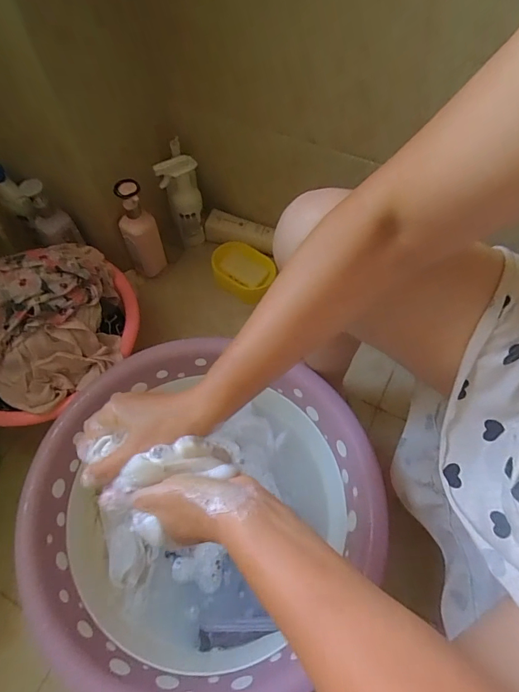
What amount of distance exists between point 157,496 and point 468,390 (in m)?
0.32

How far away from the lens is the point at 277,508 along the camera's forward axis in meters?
0.27

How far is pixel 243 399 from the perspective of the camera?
1.063 feet

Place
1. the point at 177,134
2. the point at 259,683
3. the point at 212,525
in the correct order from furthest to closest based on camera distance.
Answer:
the point at 177,134, the point at 259,683, the point at 212,525

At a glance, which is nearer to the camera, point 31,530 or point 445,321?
point 445,321

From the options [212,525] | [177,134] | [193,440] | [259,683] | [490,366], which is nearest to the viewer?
[212,525]

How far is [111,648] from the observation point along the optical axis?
48.0cm

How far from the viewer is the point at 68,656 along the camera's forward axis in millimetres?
424

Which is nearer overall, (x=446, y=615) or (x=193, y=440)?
(x=193, y=440)

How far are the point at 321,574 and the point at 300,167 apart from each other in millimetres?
784

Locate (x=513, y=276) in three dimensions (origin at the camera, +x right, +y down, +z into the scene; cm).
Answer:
(22.9, -6.2, 36.3)

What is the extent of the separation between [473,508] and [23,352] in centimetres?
67.2

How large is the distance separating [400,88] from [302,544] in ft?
2.40

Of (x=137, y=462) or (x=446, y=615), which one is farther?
(x=446, y=615)

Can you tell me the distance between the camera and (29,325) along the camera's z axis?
62.5cm

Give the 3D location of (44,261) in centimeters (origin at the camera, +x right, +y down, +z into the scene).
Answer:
(-36.3, -14.2, 64.3)

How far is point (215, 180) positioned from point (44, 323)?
1.819ft

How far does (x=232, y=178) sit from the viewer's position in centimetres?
95.0

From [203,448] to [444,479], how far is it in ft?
0.90

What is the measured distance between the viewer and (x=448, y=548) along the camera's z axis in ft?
1.75

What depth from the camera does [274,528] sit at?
25.7cm

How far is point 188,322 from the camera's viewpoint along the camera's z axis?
89.1cm

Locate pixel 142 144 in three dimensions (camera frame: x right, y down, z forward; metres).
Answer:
(-0.266, -0.453, 0.880)
